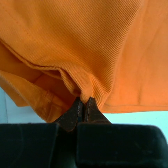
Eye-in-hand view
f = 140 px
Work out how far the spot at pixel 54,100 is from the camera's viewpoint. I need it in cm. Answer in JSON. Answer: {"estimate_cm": 16.7}
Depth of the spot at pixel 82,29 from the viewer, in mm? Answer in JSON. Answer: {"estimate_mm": 143}
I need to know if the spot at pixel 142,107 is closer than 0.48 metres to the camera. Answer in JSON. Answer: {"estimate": true}
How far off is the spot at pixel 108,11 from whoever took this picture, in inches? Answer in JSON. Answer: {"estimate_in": 5.3}
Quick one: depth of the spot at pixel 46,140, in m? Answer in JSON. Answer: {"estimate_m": 0.036}
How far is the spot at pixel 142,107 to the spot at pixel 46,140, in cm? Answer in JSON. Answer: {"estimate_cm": 27.8}
